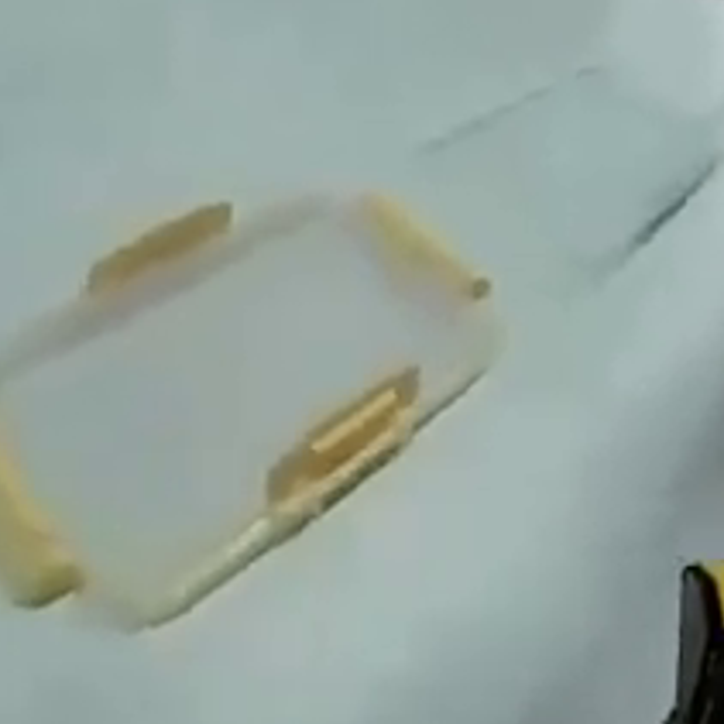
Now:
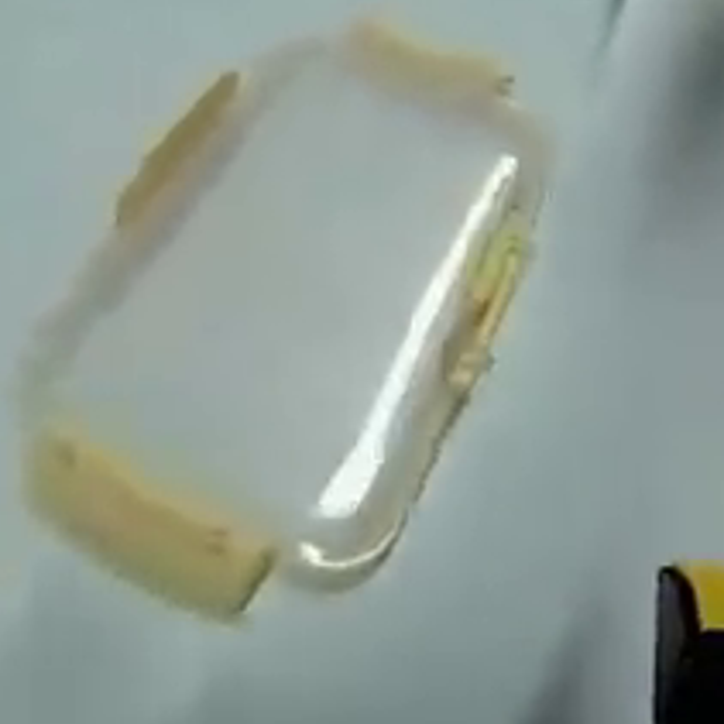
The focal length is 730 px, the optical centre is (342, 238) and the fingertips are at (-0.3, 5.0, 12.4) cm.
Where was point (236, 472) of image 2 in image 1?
[86, 507]
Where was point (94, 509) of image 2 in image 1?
out of view
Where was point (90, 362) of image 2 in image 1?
[26, 388]
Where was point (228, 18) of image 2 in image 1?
[296, 147]
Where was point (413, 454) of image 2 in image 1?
[219, 552]
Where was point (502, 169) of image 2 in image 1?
[410, 362]
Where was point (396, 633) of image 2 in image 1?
[156, 682]
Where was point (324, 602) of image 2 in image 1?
[106, 631]
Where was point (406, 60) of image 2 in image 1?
[399, 241]
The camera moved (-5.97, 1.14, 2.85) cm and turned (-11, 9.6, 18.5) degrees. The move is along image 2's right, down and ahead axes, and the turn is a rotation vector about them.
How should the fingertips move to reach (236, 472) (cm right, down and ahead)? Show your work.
In image 1: (86, 507)
Lens distortion: significant, but it mostly cancels in the depth
Without the rotation = (86, 507) rotated by (11, -9.6, -18.5) degrees = (42, 456)
Shift in x = 42 − 236 = -194 px
Pixels from centre = 42 − 342 = -300 px
Depth = (focal length × move right − pixels from centre × move ahead) ÷ shift = (730 × (-5.97) − (-300) × 2.85) ÷ (-194) = (-4358.1 − (-855)) ÷ (-194) = -3503.1 ÷ (-194) = 18.1 cm
Right of the camera ≈ -2.7 cm
Down from the camera ≈ 6.0 cm
Offset = (right, down, depth) − fingertips = (-2.7, 6.0, 18.1) − (-0.3, 5.0, 12.4) = (-2.4, 1.0, 5.7) cm
Would the fingertips close on that exact spot? no
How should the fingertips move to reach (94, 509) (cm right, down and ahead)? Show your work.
In image 1: out of view, so can't triangulate
Depth by eye ≈ 16.0 cm
Right of the camera ≈ -6.0 cm
Down from the camera ≈ 6.5 cm
Offset = (right, down, depth) − fingertips = (-6.0, 6.5, 16.0) − (-0.3, 5.0, 12.4) = (-5.7, 1.5, 3.6) cm
Would the fingertips close on that exact spot? no
